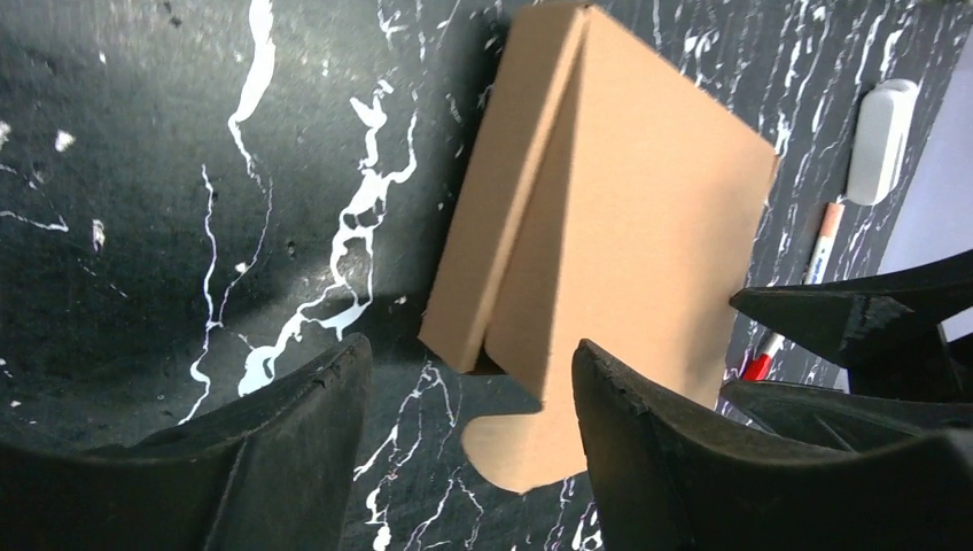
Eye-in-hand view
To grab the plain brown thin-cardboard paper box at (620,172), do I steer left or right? right
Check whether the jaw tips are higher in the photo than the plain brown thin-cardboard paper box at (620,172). no
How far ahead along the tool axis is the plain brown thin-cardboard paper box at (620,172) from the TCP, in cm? 6.3cm
